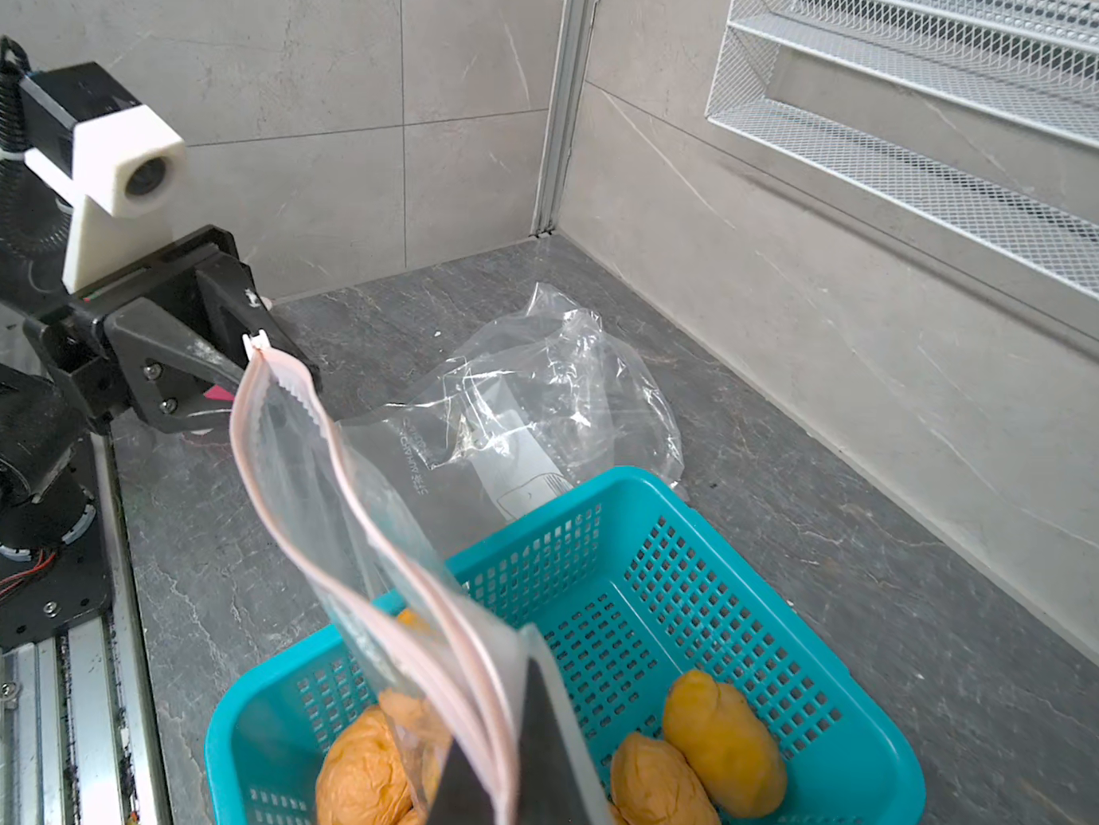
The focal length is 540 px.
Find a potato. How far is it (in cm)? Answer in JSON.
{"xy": [712, 724], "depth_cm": 35.7}
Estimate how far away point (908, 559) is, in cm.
54.3
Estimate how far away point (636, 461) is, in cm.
53.3
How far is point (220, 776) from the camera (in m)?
0.28
